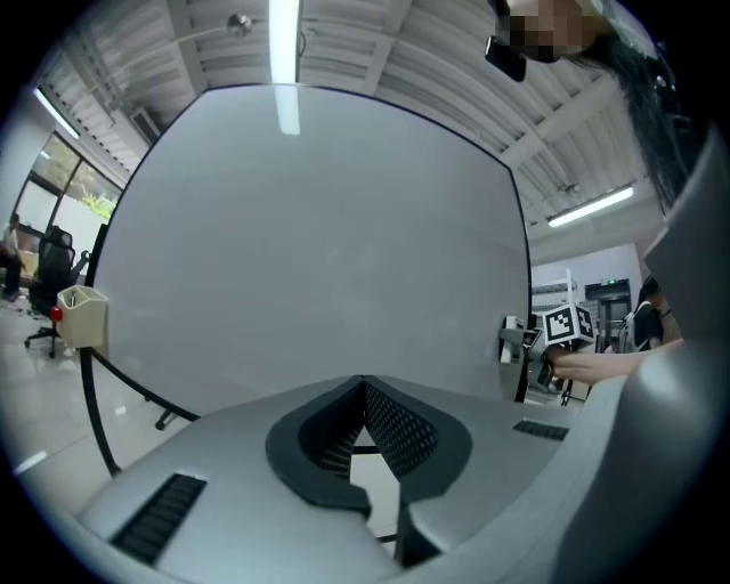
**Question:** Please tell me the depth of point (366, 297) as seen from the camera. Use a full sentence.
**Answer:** In this image, the depth of point (366, 297) is roughly 11.1 in.

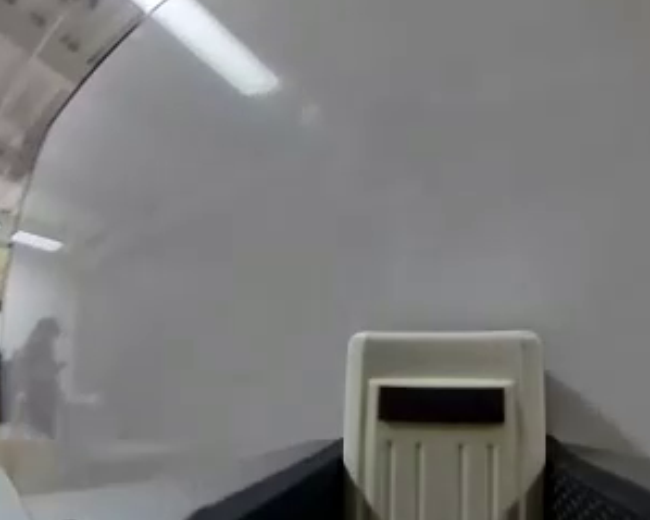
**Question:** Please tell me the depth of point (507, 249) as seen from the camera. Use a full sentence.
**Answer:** In this image, the depth of point (507, 249) is roughly 4.1 in.

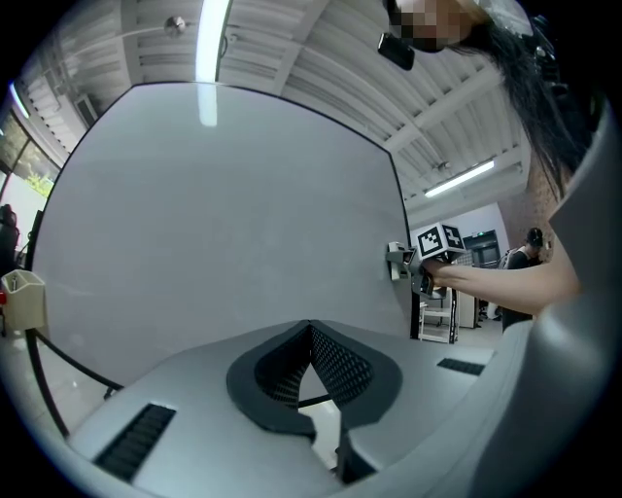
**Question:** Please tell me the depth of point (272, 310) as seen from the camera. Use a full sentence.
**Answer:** In this image, the depth of point (272, 310) is roughly 9.9 in.

